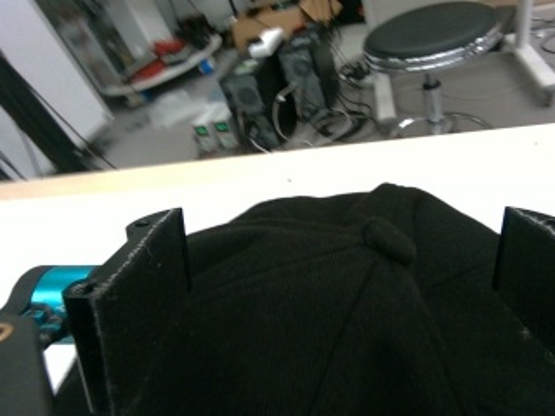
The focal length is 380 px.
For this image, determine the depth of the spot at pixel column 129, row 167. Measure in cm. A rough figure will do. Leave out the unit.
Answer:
208
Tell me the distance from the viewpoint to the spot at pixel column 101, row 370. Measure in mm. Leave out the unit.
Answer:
66
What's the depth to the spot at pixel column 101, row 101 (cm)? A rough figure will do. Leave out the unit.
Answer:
231
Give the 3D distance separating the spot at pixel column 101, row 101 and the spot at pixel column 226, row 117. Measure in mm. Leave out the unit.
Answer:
1002
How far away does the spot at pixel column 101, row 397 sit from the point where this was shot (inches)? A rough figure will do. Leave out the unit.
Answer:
3
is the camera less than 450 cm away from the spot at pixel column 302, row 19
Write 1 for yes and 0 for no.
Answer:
1
